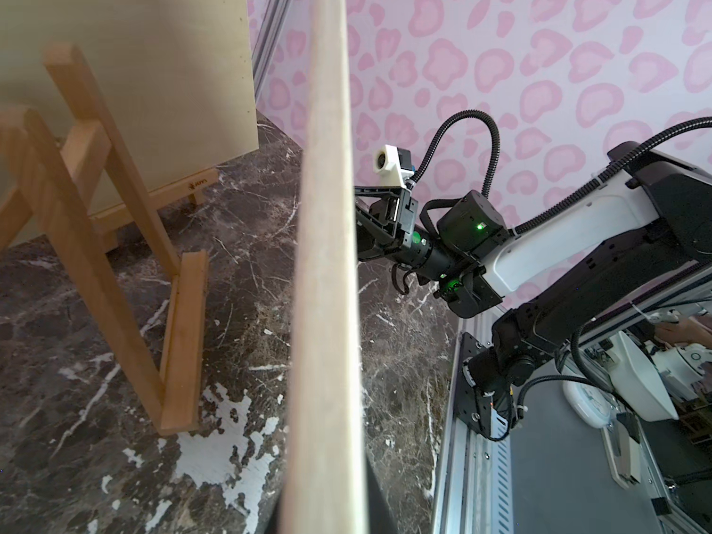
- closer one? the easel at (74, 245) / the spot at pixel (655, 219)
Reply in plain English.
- Measured from the camera, the closer of the easel at (74, 245) and the spot at pixel (655, 219) is the easel at (74, 245).
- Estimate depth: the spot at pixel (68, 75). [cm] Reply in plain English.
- In camera coordinates, the spot at pixel (68, 75) has a depth of 16.4 cm.
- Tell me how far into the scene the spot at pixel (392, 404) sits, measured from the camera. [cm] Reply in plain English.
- Looking through the camera, the spot at pixel (392, 404) is about 47.2 cm away.
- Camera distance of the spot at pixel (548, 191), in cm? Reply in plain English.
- From the lens, the spot at pixel (548, 191) is about 73.7 cm away.
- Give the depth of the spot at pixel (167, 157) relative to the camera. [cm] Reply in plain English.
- Relative to the camera, the spot at pixel (167, 157) sits at a depth of 40.1 cm.
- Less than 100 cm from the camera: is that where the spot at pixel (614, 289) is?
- yes
